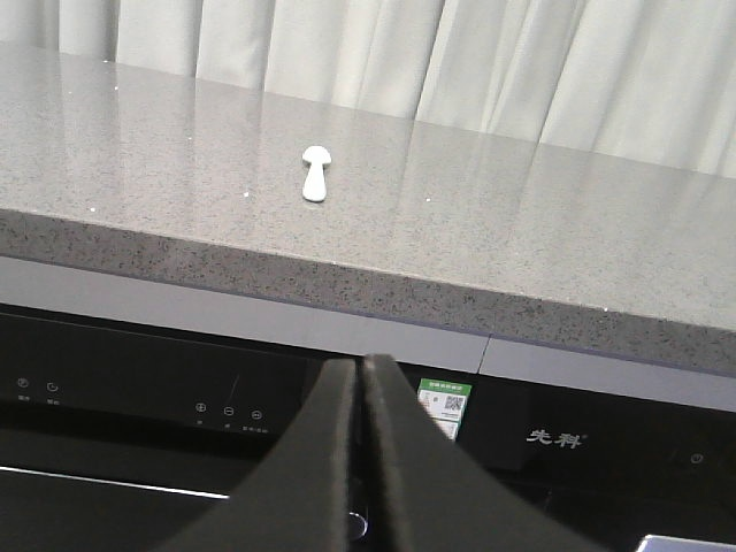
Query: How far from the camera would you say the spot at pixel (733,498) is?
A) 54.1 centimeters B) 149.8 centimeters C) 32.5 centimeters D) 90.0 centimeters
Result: A
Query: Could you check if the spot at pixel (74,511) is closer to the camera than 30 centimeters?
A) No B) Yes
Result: A
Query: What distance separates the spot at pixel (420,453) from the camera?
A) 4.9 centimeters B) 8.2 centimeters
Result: B
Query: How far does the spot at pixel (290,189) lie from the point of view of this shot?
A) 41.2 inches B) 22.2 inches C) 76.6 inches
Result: B
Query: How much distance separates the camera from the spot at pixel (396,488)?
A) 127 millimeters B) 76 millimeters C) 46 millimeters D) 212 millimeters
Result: B
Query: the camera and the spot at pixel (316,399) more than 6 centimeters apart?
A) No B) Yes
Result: B
